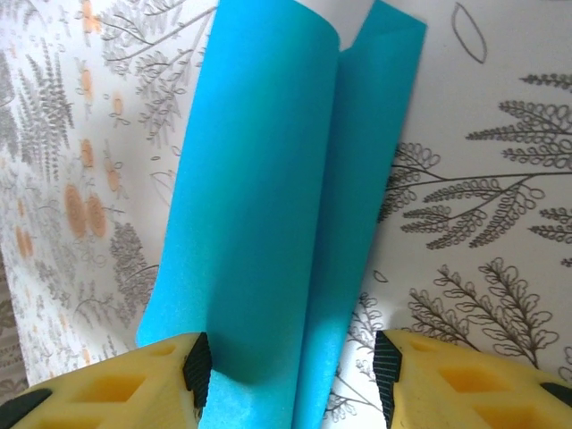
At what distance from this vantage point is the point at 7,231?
1.455 feet

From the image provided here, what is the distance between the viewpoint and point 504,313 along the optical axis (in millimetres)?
74

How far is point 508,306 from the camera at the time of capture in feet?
0.240

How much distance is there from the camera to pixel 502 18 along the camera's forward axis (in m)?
0.066

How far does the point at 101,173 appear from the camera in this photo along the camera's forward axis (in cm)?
20.6

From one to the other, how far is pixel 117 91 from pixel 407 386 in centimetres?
18.1

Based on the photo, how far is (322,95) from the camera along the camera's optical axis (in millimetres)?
82

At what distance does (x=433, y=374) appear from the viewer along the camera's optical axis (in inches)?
2.61

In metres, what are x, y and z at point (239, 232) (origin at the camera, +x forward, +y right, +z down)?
(0.089, -0.013, 0.005)

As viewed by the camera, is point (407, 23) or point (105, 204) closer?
point (407, 23)

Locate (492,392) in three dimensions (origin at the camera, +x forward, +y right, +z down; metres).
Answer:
(0.060, 0.035, 0.031)

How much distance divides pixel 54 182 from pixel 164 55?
0.626 feet

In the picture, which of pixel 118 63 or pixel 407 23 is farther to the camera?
pixel 118 63

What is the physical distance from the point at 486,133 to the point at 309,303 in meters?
0.062

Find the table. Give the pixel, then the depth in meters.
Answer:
[483,179], 0.073 meters

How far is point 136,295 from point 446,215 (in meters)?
0.181

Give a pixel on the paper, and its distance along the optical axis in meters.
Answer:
(259, 179), 0.085 meters

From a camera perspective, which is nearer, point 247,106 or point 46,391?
point 46,391

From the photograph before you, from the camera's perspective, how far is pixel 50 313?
359 mm
